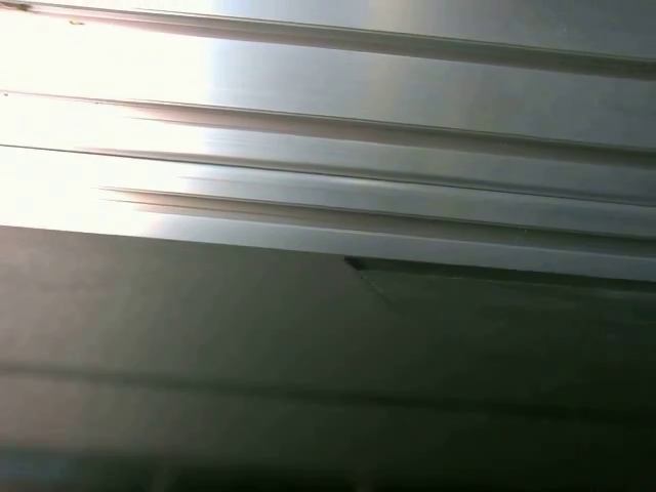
Prompt: The surface at (224, 113) from the surface at (580, 111), distance (centimetres)? Round it. Spell it out.
Response: sixteen centimetres

Prompt: Looking at this photo, what's the depth of the surface at (282, 40) (centimetres)? Round it. Spell it out.
Response: eighteen centimetres

Prompt: Quick check: how far is the surface at (296, 110) from the surface at (436, 150) (centimetres)? Round it. Spell it out.
Response: seven centimetres

Prompt: What is the distance between the camera and the surface at (120, 75) (centimetres)? Round it. Spell it out.
Response: eighteen centimetres

Prompt: what depth is the surface at (521, 147) at
Measure in centimetres. Round it. Spell it out.
Response: nineteen centimetres

Prompt: Give me the depth of the surface at (436, 150). Measure in centimetres. Round it. Spell it out.
Response: nineteen centimetres

Prompt: How far away from the viewer does the surface at (224, 113) sit (centimetres)? Round it. Spell it out.
Response: eighteen centimetres

